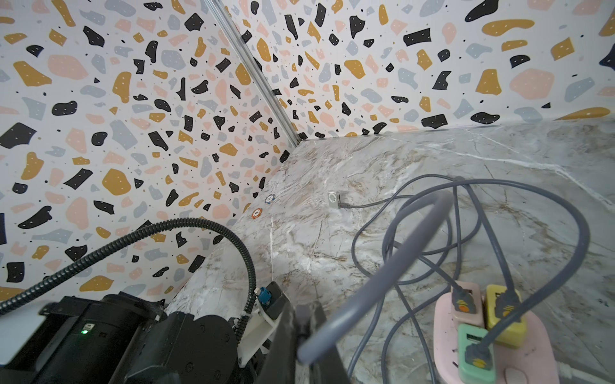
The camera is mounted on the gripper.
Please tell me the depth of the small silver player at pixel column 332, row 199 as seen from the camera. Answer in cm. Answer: 52 centimetres
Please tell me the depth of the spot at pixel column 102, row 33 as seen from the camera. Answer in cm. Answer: 53 centimetres
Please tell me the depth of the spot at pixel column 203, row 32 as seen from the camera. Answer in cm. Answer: 67 centimetres
